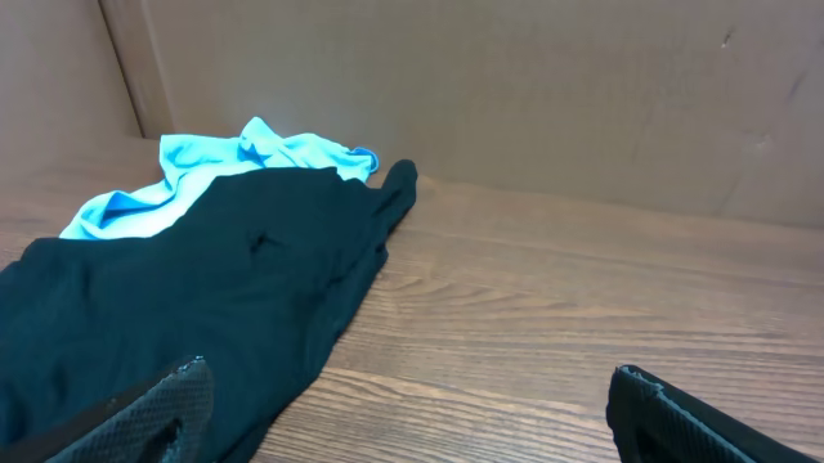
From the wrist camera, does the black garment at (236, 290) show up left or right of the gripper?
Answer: Left.
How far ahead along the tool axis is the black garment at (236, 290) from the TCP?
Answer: About 0.192 meters.
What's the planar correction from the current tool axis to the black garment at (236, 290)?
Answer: 0.133 meters to the left / 0.105 meters down.
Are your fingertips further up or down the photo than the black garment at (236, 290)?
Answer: Down.
